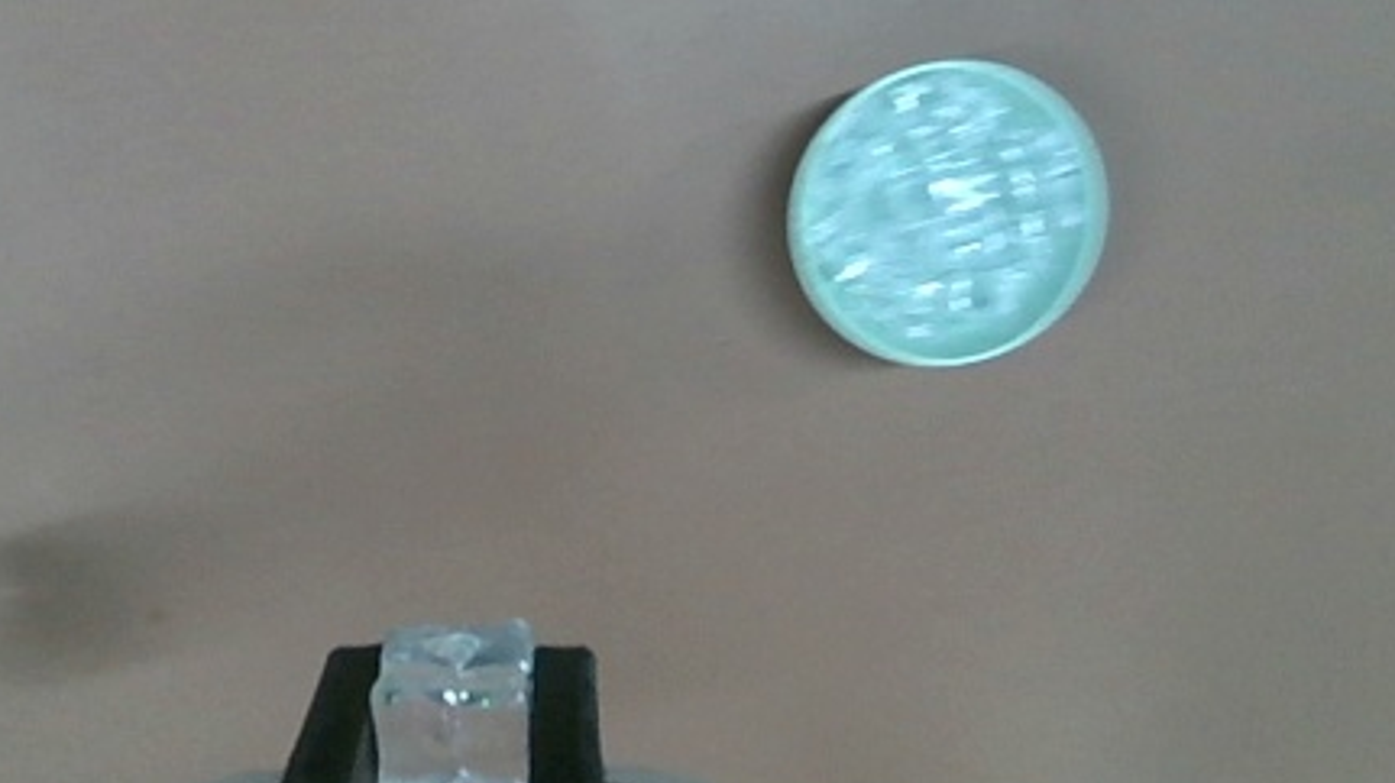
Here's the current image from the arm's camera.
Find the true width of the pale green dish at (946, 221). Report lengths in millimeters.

138 mm

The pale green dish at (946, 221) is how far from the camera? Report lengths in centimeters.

56.2 cm

